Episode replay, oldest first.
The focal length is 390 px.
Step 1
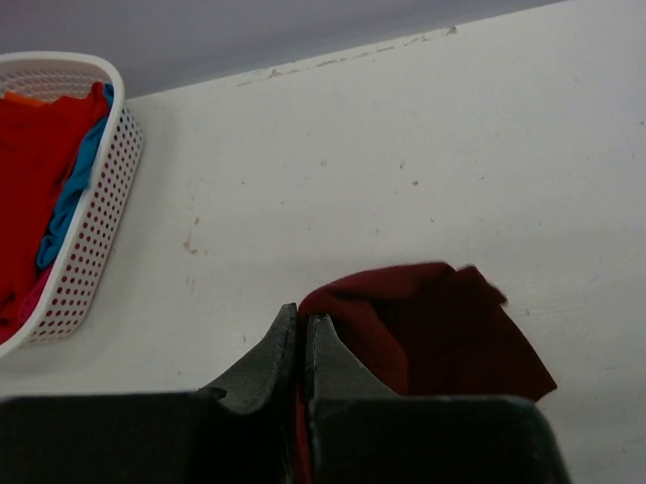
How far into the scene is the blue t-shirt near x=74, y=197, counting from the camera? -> ~38.8 cm
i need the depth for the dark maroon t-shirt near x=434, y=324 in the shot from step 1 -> ~37.7 cm
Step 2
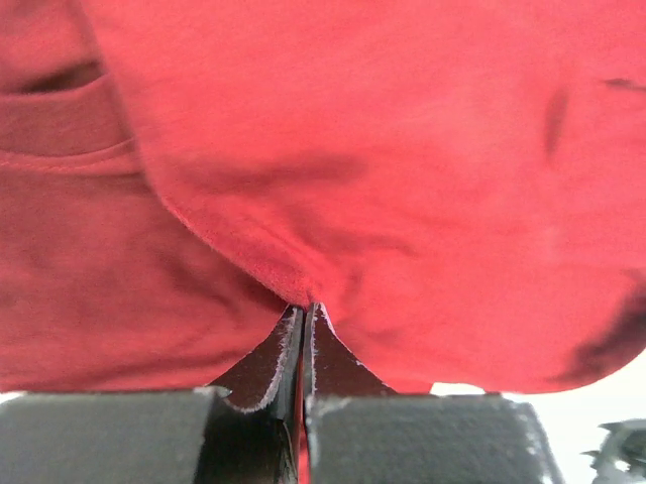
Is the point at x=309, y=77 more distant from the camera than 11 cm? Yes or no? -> yes
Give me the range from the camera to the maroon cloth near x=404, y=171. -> ~17.2 cm
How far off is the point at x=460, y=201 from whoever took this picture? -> ~18.5 cm
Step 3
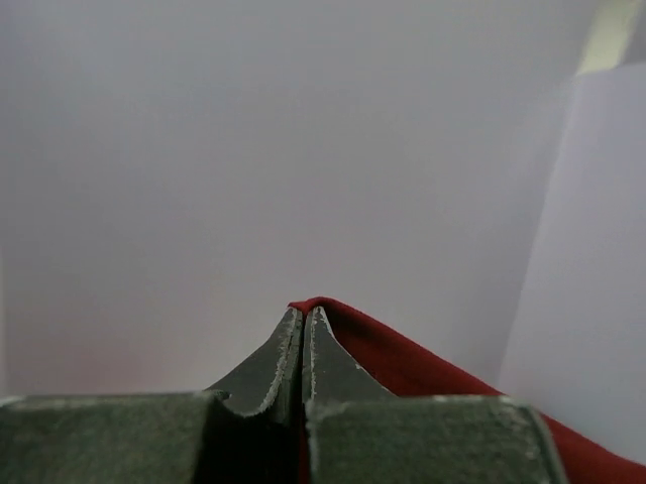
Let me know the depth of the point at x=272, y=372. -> ~8.4 cm
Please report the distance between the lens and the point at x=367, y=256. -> ~87.8 cm
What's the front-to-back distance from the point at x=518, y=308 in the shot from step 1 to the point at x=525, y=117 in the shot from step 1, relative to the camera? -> ~6.0 cm
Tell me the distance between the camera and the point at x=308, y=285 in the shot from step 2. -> ~17.7 cm
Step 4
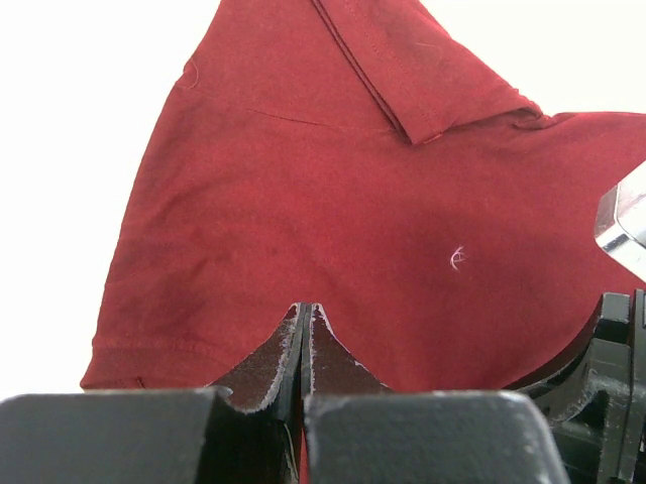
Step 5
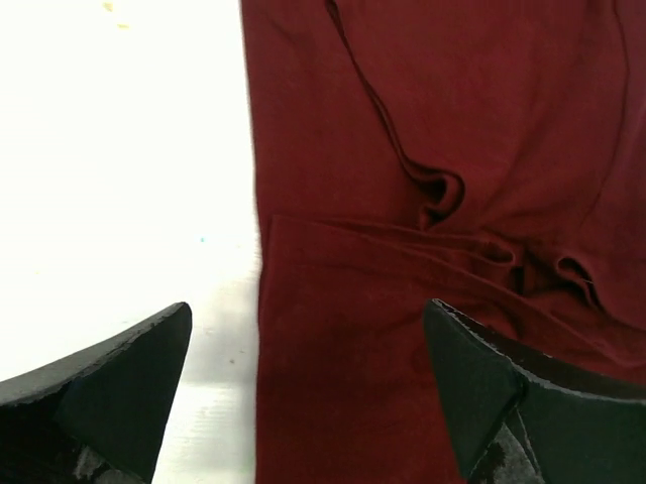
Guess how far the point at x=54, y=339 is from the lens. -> ~18.1 cm
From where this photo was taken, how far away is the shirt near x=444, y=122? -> ~21.6 cm
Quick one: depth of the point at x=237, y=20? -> ~21.5 cm
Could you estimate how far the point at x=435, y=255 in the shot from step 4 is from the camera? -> ~25.2 cm
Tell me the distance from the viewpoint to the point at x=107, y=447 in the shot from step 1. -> ~3.1 cm
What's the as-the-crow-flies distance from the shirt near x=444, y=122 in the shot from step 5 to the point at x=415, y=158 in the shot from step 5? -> ~3.0 cm
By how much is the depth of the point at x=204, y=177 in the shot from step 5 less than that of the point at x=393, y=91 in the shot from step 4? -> 3.6 cm
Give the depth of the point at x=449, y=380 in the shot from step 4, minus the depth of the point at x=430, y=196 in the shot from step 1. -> -17.6 cm
